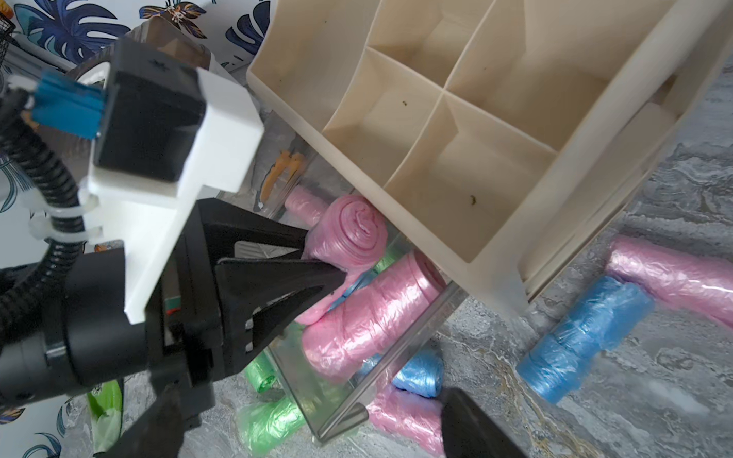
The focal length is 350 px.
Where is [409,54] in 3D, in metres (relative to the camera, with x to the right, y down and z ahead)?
(0.023, -0.096, 0.205)

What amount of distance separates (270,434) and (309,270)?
0.32 m

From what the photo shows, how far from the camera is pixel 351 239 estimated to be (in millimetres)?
177

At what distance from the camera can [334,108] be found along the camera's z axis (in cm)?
22.8

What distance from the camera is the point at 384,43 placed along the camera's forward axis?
18.8cm

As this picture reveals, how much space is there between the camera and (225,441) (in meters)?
0.46

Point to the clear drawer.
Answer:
(393, 356)

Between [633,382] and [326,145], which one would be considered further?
[633,382]

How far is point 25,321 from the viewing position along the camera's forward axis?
0.399 ft

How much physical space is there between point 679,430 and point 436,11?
1.134ft

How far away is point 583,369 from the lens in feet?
1.04

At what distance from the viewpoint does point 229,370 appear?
6.19 inches

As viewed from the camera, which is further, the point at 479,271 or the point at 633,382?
the point at 633,382

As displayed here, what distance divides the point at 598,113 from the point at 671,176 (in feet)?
0.99

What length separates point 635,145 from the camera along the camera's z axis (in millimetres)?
211

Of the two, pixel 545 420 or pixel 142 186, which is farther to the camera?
pixel 545 420

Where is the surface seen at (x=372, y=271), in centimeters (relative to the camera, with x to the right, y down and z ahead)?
(0.2, 2.8, 25.2)

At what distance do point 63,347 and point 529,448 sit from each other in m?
0.37
